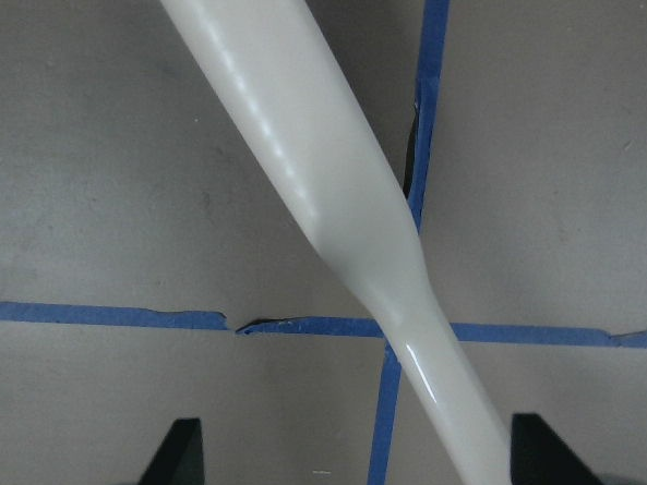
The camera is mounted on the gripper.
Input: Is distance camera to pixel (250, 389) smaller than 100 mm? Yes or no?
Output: No.
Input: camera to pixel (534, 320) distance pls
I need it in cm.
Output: 25.0 cm.
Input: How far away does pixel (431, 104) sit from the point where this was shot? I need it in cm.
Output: 21.2 cm.
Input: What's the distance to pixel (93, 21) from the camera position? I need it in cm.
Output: 19.9 cm.
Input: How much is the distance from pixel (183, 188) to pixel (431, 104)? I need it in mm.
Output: 113 mm.
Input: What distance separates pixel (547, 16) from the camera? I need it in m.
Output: 0.204 m.
